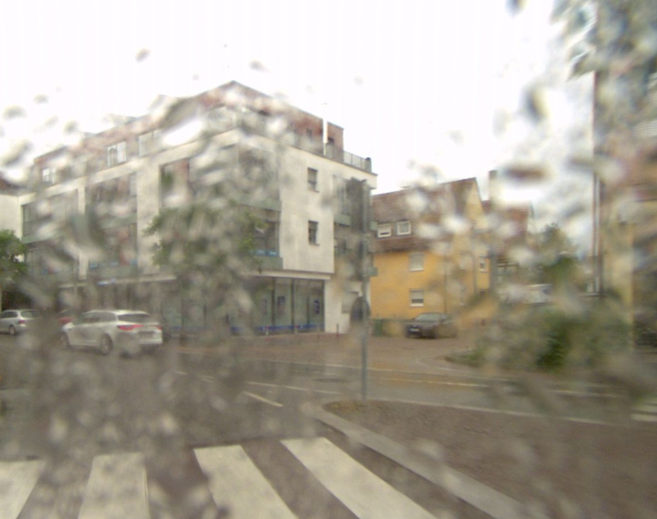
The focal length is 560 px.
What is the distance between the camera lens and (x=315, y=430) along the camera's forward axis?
22.7 ft

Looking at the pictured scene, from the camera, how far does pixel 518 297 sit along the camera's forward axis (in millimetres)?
20966

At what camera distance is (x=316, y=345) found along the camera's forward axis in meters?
24.7

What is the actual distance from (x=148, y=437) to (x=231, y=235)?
1763cm

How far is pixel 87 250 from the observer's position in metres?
32.4

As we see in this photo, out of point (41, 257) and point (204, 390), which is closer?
point (204, 390)

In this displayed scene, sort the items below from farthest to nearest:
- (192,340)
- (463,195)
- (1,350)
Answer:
(463,195)
(192,340)
(1,350)

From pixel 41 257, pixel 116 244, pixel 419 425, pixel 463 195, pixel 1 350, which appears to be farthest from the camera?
pixel 463 195

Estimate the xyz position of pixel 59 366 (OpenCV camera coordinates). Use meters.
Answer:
(-7.28, 2.84, 13.64)

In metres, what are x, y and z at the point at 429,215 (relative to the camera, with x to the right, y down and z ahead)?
(6.87, -3.19, 47.83)

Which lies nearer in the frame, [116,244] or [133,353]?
[133,353]

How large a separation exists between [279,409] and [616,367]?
820 cm

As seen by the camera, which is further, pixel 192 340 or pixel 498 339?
pixel 192 340

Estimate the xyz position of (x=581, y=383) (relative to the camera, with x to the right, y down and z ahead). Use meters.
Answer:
(4.67, 2.52, 12.54)

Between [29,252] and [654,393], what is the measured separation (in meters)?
37.1

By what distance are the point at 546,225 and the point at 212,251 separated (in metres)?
39.7

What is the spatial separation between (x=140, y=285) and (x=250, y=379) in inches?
972

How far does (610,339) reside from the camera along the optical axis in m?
13.4

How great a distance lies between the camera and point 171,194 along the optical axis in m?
35.1

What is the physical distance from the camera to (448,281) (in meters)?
44.7

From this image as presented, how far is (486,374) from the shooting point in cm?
1373

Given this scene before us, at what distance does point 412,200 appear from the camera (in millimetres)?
50255

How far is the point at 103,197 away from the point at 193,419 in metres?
29.9
